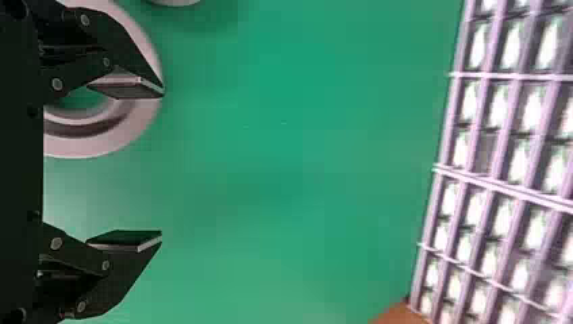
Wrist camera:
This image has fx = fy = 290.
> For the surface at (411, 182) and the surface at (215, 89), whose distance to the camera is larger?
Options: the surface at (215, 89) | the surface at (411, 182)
the surface at (411, 182)
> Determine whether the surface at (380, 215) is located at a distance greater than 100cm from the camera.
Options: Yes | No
No
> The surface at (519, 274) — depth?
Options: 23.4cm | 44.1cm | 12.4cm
44.1cm
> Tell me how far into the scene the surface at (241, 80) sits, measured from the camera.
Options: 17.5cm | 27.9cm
27.9cm
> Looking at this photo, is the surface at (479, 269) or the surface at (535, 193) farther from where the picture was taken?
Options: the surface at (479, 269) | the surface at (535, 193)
the surface at (479, 269)
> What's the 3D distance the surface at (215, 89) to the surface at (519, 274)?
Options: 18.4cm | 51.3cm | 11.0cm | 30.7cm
51.3cm
